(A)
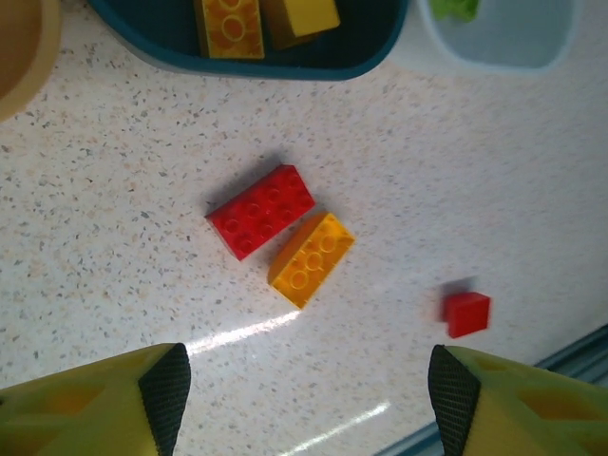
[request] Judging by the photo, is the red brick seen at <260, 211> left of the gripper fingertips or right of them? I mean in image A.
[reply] Left
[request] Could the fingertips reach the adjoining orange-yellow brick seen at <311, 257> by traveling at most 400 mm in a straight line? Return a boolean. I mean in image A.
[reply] True
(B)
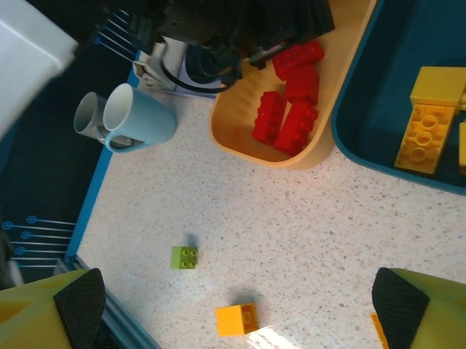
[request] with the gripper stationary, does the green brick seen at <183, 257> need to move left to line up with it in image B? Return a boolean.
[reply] False
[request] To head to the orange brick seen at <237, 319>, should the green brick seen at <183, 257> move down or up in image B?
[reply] Down
